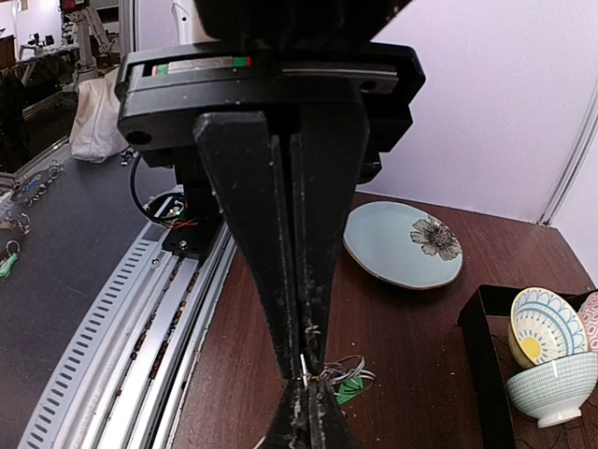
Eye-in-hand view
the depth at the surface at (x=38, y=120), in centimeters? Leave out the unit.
272.8
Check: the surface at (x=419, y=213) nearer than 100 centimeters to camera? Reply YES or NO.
YES
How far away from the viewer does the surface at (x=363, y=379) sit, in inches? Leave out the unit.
12.0
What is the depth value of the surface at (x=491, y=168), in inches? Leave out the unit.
24.3
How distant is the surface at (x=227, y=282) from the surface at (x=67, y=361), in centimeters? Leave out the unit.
22.5
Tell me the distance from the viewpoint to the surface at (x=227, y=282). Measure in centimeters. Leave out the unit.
39.4
